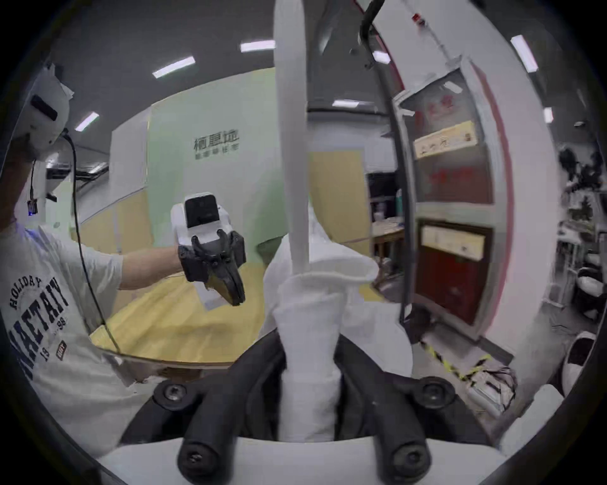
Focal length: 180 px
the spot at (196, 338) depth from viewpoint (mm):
419
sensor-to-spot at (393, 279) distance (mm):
2101
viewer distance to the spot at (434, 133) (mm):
721
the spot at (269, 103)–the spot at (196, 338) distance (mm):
1353
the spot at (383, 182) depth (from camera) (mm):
2860
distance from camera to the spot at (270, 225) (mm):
1110
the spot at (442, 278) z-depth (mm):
892
